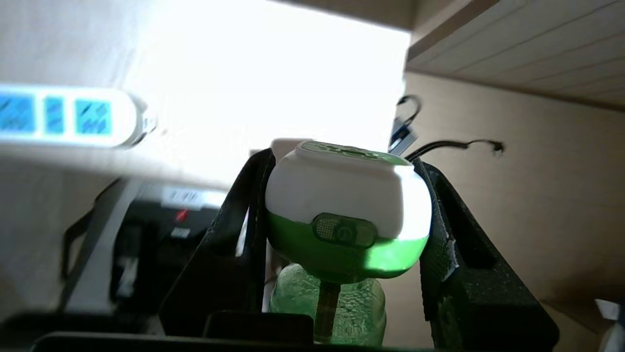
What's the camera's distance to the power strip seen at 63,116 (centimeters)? 29.4 cm
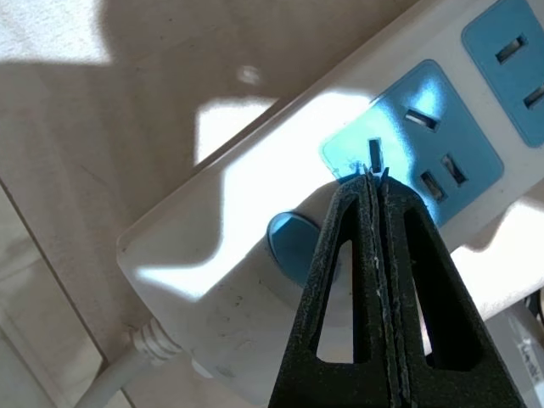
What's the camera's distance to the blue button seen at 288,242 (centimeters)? 13.5 cm
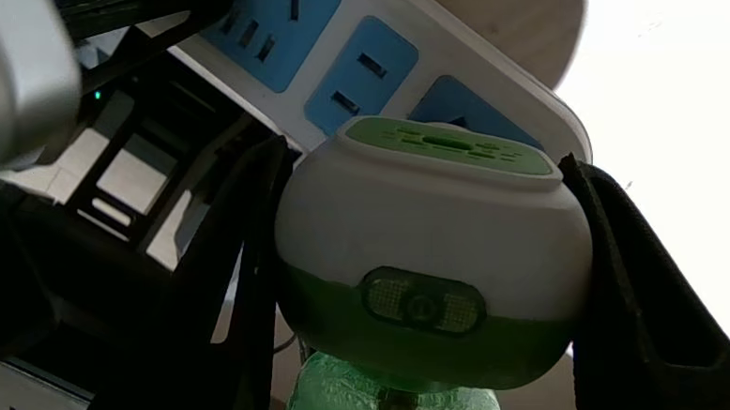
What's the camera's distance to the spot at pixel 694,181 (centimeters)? 24.4 cm
